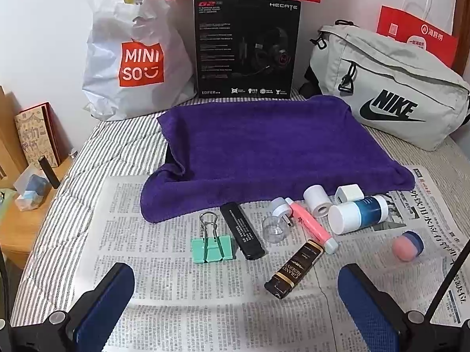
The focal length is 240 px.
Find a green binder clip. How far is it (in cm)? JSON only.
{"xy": [214, 248], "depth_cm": 25.2}
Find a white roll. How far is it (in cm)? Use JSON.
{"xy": [316, 198], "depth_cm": 28.6}
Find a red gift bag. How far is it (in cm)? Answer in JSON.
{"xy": [398, 24], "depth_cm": 36.4}
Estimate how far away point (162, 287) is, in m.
0.231
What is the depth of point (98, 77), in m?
0.384
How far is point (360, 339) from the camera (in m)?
0.185
